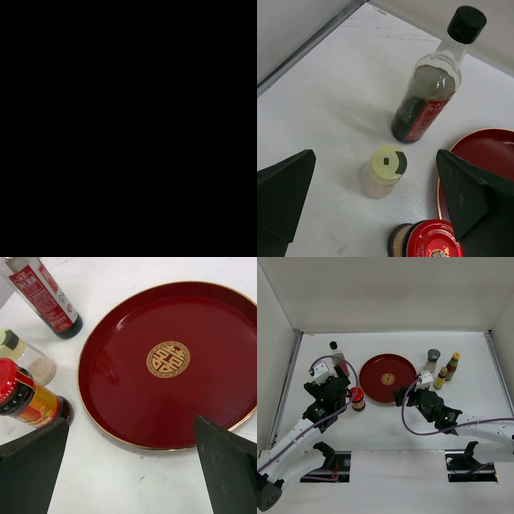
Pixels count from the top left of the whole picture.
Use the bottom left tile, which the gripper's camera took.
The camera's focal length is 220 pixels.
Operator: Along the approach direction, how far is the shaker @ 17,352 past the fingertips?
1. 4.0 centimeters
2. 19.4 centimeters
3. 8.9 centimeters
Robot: 2
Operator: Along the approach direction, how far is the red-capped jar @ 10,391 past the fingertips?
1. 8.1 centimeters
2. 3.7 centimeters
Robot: 1
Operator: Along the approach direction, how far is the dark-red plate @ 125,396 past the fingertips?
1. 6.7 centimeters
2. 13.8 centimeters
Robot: 2
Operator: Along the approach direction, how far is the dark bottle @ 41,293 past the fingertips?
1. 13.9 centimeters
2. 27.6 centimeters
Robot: 2
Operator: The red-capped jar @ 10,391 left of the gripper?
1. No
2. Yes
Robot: 2
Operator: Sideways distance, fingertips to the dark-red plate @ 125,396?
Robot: 1.3 centimeters left
